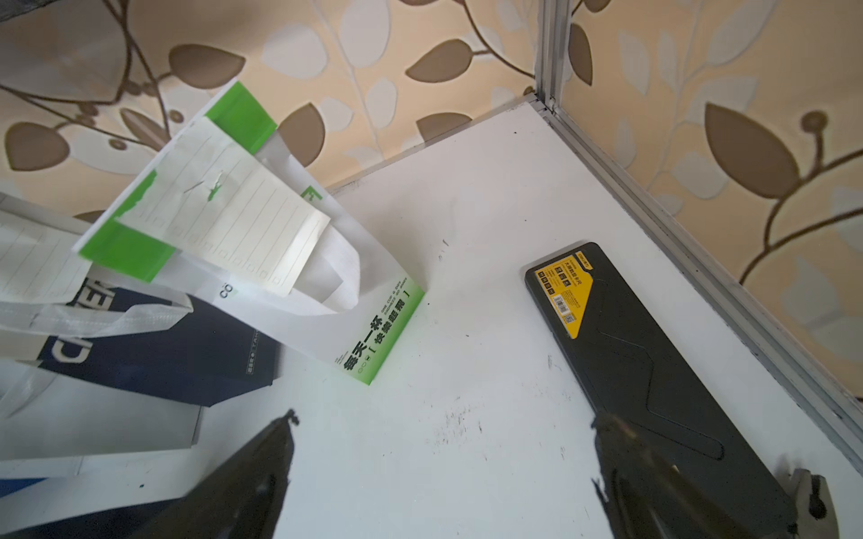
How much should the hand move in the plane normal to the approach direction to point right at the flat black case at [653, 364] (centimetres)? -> right: 19.4 centimetres, down: 11.2 centimetres
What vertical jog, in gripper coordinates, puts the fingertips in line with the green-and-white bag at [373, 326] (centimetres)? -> down: 11.4 centimetres
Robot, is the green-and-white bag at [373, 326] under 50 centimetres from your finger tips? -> yes
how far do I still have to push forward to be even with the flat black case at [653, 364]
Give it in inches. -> 5.8 inches
